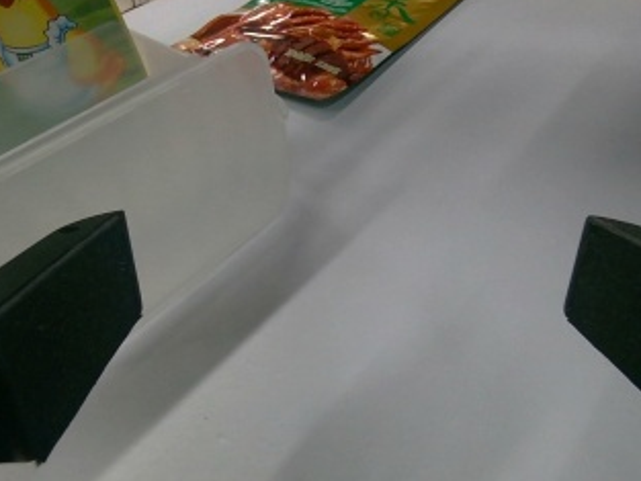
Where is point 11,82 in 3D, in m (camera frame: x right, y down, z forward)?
(-0.156, -0.079, 0.222)

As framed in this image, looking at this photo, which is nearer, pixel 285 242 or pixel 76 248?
pixel 76 248

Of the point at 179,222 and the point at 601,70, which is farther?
the point at 601,70

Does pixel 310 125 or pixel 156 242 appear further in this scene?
pixel 310 125

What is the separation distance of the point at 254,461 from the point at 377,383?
0.049 metres

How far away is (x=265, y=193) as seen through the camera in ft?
0.651

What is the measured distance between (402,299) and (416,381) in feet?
0.114

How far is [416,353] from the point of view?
165 mm

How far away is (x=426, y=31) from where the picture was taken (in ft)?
1.079

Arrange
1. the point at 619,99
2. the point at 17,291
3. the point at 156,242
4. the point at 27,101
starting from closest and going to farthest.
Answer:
the point at 17,291 < the point at 156,242 < the point at 27,101 < the point at 619,99

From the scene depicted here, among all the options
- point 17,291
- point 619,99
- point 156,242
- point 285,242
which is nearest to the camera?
point 17,291

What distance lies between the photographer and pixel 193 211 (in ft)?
0.556

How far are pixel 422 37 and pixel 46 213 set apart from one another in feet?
0.940

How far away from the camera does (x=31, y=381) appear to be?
0.064 m

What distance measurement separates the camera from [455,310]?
0.573 ft

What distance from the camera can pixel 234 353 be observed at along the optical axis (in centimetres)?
17.3

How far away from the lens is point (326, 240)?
20.5 centimetres

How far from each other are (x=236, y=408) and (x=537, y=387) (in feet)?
0.344

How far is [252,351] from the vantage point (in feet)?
0.566

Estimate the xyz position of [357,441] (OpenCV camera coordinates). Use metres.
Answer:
(0.012, 0.066, 0.147)

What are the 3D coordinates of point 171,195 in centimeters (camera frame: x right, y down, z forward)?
(-5.3, -1.6, 15.7)

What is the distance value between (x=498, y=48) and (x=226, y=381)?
27.9cm

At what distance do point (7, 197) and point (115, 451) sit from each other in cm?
9.3
